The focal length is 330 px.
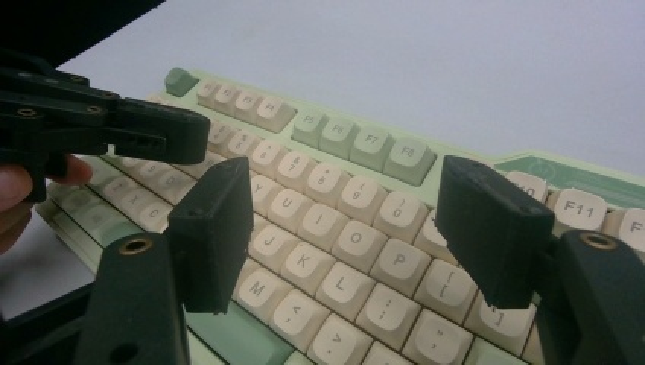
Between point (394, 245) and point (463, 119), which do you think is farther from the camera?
point (463, 119)

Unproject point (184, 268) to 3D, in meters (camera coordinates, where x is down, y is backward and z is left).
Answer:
(0.018, -0.071, 0.029)

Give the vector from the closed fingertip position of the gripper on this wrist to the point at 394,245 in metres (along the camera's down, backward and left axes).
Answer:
(0.018, -0.017, -0.020)

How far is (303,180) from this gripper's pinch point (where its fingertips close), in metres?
0.051

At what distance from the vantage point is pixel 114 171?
198 millimetres

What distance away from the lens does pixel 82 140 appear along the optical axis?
138 millimetres

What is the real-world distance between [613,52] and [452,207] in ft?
0.714

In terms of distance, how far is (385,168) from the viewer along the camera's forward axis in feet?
0.506

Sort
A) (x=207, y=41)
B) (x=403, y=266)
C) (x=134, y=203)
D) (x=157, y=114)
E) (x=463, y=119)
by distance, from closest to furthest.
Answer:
(x=403, y=266) < (x=157, y=114) < (x=134, y=203) < (x=463, y=119) < (x=207, y=41)

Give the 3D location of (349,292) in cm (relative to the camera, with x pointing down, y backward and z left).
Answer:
(4.1, -12.3, -1.0)

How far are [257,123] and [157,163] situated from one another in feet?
0.206

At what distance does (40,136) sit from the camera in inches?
4.89

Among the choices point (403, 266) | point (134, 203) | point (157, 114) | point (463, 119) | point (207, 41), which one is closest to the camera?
point (403, 266)

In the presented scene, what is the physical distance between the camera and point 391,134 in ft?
0.520

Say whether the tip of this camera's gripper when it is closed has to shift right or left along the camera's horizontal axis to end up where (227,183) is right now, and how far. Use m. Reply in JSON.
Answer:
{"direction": "left", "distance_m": 0.032}

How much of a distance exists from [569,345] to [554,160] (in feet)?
0.332

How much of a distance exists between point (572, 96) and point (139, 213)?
0.258 m

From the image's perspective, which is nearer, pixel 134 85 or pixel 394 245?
pixel 394 245

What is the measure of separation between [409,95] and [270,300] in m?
0.169

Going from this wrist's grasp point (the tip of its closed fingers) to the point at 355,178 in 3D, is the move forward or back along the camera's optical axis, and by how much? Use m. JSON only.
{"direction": "forward", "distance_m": 0.037}

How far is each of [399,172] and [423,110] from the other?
0.291ft

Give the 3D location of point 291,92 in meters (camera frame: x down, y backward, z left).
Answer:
(-0.072, -0.263, 0.024)

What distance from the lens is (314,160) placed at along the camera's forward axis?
6.47 inches

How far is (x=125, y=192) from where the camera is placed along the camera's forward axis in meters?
0.183

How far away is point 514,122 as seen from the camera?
0.197 metres

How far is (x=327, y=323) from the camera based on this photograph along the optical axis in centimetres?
11.9

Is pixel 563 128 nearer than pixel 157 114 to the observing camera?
No
